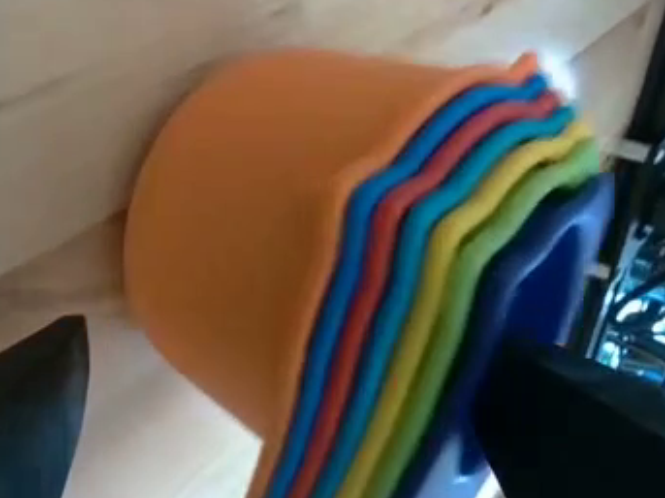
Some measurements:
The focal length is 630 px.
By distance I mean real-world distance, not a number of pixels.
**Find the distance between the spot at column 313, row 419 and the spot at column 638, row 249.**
53 centimetres

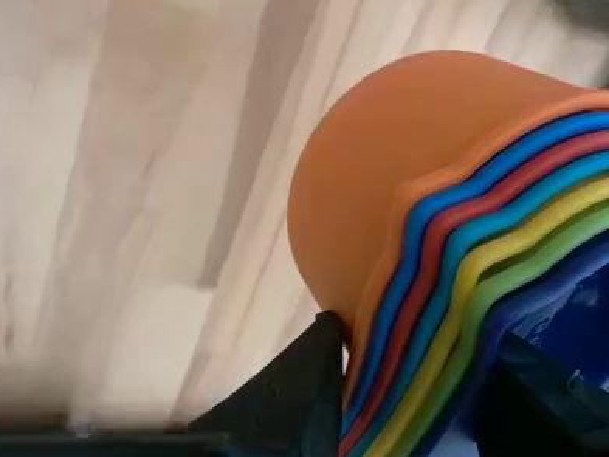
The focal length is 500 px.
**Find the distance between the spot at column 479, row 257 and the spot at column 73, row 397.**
32 centimetres

